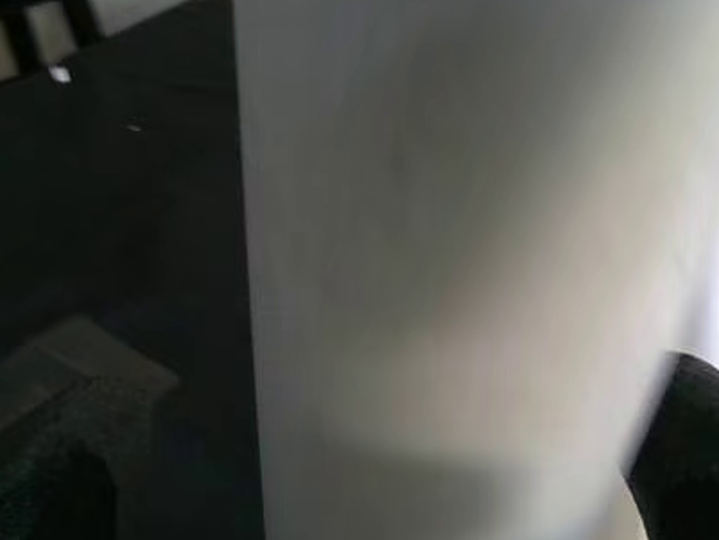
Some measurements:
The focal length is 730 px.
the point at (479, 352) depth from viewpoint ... 2.6 in.
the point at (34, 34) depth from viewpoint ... 35.4 in.
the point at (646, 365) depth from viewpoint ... 2.9 in.
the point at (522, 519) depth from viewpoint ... 3.0 in.
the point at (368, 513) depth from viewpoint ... 3.0 in.
